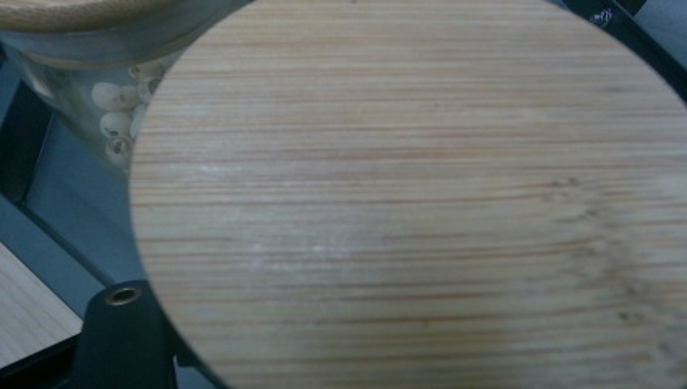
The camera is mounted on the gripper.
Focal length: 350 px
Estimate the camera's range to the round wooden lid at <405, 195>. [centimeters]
5 cm.

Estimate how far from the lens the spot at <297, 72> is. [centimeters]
6 cm from the camera.

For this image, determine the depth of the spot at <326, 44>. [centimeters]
Its depth is about 6 cm.

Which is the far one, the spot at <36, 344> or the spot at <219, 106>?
The spot at <36, 344> is further.

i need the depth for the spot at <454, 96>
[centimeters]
It's about 6 cm away.

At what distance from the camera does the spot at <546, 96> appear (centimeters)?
About 6 cm from the camera.

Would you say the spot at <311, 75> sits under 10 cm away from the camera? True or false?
true

